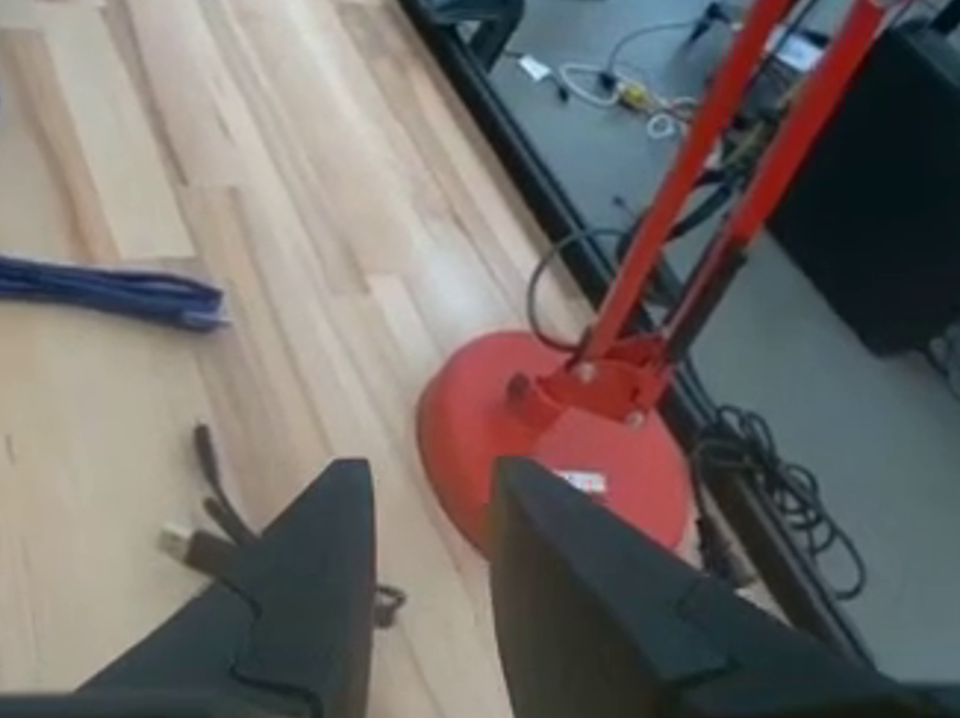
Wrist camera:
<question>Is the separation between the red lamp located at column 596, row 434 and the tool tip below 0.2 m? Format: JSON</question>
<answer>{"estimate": false}</answer>
